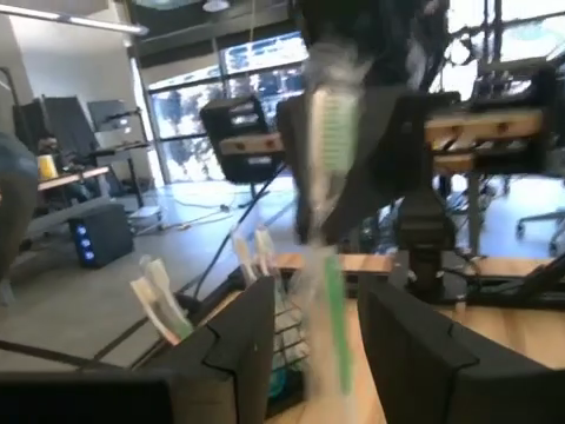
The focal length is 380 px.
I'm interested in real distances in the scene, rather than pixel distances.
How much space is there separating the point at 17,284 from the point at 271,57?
359.7 centimetres

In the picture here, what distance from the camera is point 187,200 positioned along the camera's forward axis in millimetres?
5043

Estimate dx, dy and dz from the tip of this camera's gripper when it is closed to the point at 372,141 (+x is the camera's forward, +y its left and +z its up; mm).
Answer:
(58, -29, 51)

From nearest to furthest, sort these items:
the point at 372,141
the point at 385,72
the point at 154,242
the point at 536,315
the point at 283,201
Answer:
the point at 372,141 → the point at 385,72 → the point at 536,315 → the point at 154,242 → the point at 283,201

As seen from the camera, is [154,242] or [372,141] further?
[154,242]

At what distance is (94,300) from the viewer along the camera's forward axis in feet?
9.25

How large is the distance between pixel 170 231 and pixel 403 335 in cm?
432.1

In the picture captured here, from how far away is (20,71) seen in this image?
429.6 cm

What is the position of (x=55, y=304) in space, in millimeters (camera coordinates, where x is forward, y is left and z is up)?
(2874, 1720, -701)

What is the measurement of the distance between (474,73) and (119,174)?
4606 mm

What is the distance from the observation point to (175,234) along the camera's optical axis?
4.02 meters

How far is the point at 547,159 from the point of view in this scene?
180 millimetres

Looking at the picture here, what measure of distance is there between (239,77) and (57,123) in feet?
7.12

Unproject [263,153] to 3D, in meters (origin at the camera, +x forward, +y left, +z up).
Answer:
(0.241, 0.012, 0.037)

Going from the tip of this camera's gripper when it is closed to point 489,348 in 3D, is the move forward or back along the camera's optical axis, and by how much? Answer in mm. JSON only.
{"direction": "back", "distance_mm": 45}

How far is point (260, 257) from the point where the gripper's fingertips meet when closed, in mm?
369

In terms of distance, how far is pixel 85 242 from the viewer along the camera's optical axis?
336.3cm

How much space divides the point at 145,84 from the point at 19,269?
284.9cm

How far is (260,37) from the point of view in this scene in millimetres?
4605

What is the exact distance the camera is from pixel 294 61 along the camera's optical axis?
4506mm

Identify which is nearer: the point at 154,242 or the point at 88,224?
the point at 88,224

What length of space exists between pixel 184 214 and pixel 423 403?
459.5cm

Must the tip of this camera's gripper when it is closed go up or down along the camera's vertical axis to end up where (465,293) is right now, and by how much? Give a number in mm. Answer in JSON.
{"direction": "down", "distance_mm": 107}

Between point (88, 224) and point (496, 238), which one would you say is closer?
point (496, 238)

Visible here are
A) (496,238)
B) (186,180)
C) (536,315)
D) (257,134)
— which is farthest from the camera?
(186,180)

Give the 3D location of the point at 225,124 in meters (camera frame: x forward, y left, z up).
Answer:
(0.239, 0.036, 0.055)

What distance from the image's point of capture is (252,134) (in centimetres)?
23.5
